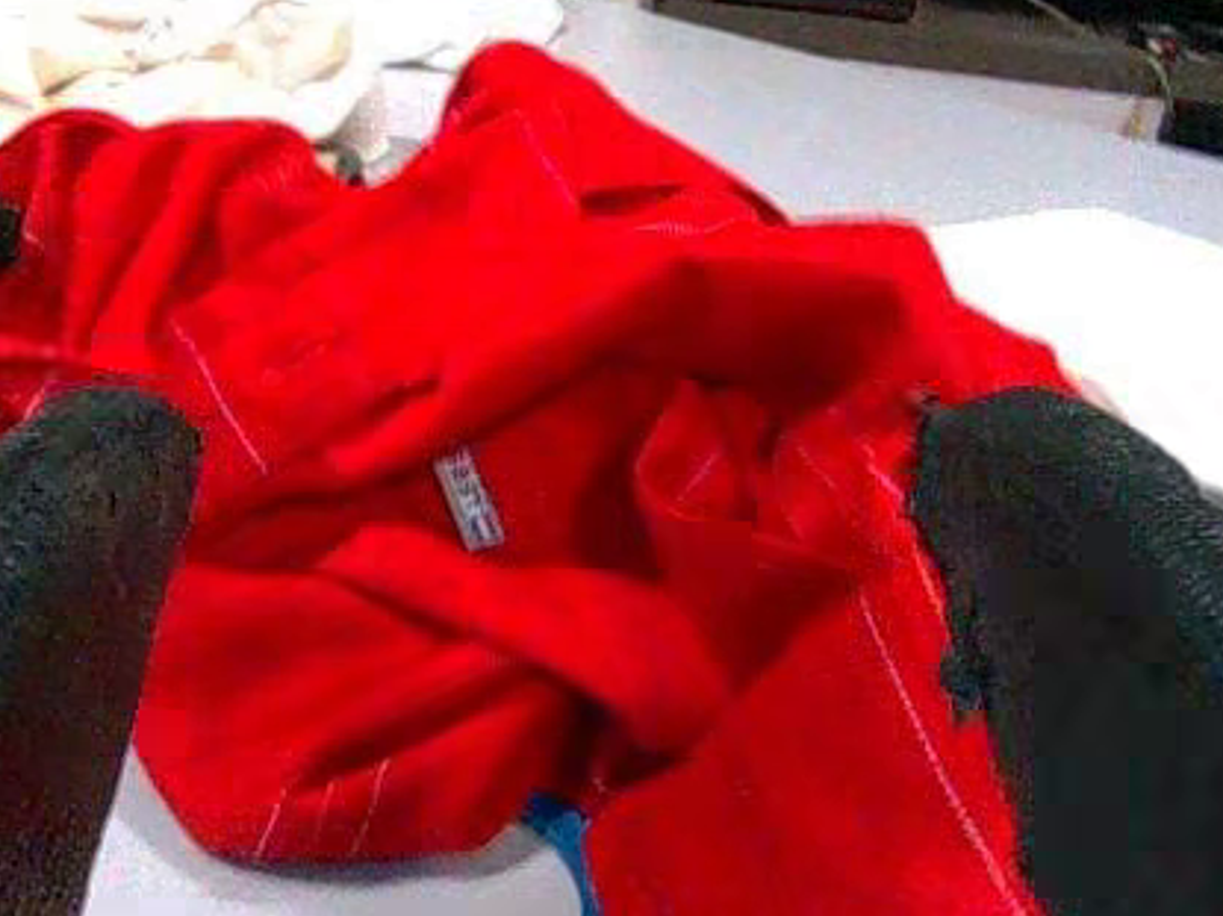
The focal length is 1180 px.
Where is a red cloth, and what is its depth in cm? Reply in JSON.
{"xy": [676, 375], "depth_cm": 19.0}
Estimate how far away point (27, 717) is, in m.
0.069
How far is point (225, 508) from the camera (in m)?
0.205
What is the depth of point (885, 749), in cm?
13.3
